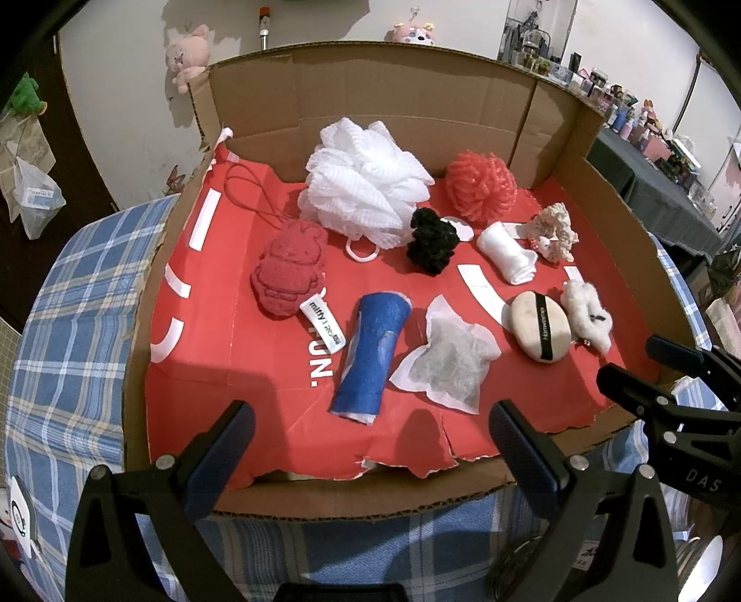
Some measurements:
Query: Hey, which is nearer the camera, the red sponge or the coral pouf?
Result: The red sponge
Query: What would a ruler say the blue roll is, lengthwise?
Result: 7.6 cm
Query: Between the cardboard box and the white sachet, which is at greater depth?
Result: The cardboard box
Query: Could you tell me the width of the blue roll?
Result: 2.4 cm
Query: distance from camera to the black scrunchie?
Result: 17.2 cm
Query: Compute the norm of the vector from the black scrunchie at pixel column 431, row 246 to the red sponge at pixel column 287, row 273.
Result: 9.0 cm
